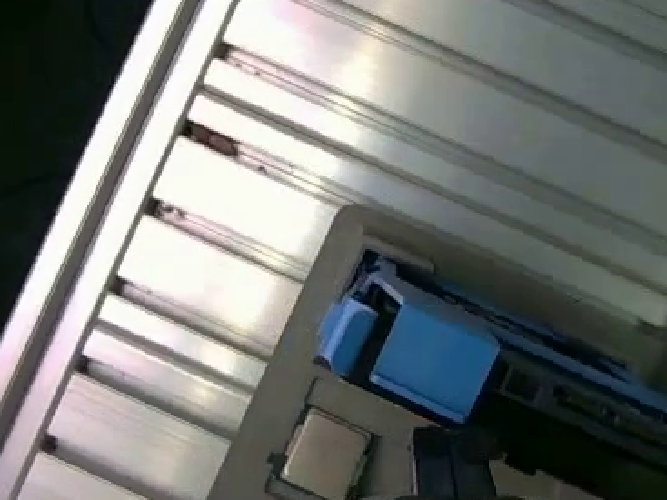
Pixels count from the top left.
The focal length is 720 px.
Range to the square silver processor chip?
32 centimetres

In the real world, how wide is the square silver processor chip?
3 centimetres

